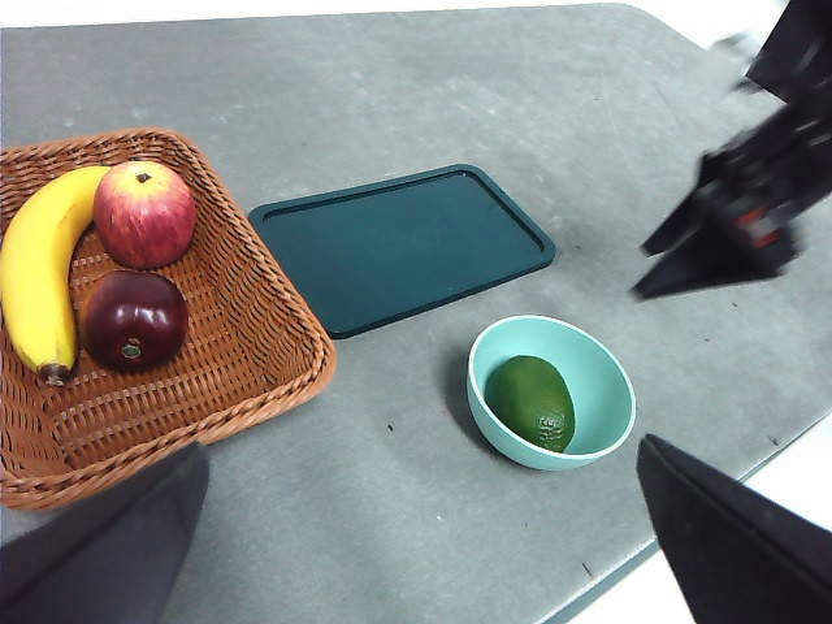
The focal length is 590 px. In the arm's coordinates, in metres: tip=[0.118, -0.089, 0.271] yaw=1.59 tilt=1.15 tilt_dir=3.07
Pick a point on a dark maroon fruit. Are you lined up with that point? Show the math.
Dark maroon fruit: pixel (131, 317)
Going straight down, the gripper lands: below the image
Gap right in the image ≈ -0.150 m
Gap up in the image ≈ 0.190 m
Image right, in the arm's axes = (cos(yaw), sin(yaw)) = (cos(1.59), sin(1.59)) = (-0.019, 1.000)
Image up, in the arm's axes = (-sin(yaw), cos(yaw)) = (-1.000, -0.019)
Move = gap right × image right + gap up × image up = -0.150 × (-0.019, 1.000) + 0.190 × (-1.000, -0.019) = (-0.187, -0.154) m
Goal = tip + move = (0.118, -0.089) + (-0.187, -0.154) = (-0.069, -0.243) m
Length of the move = √((-0.187)² + (-0.154)²) = 0.242 m
Lined up (within 0.02 m)? 0.242 ≥ 0.02, so no
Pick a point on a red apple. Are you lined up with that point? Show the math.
Red apple: pixel (144, 216)
Going straight down, the gripper lands: below the image
Gap right in the image ≈ -0.168 m
Gap up in the image ≈ 0.277 m
Image right, in the arm's axes = (cos(yaw), sin(yaw)) = (cos(1.59), sin(1.59)) = (-0.019, 1.000)
Image up, in the arm's axes = (-sin(yaw), cos(yaw)) = (-1.000, -0.019)
Move = gap right × image right + gap up × image up = -0.168 × (-0.019, 1.000) + 0.277 × (-1.000, -0.019) = (-0.274, -0.173) m
Goal = tip + move = (0.118, -0.089) + (-0.274, -0.173) = (-0.156, -0.262) m
Length of the move = √((-0.274)² + (-0.173)²) = 0.324 m
Lined up (within 0.02 m)? 0.324 ≥ 0.02, so no
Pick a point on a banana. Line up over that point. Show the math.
Banana: pixel (35, 268)
Going straight down, the gripper lands: below the image
Gap right in the image ≈ -0.225 m
Gap up in the image ≈ 0.230 m
Image right, in the arm's axes = (cos(yaw), sin(yaw)) = (cos(1.59), sin(1.59)) = (-0.019, 1.000)
Image up, in the arm's axes = (-sin(yaw), cos(yaw)) = (-1.000, -0.019)
Move = gap right × image right + gap up × image up = -0.225 × (-0.019, 1.000) + 0.230 × (-1.000, -0.019) = (-0.226, -0.229) m
Goal = tip + move = (0.118, -0.089) + (-0.226, -0.229) = (-0.108, -0.318) m
Length of the move = √((-0.226)² + (-0.229)²) = 0.322 m
Lined up already (within 0.02 m)? 0.322 ≥ 0.02, so no
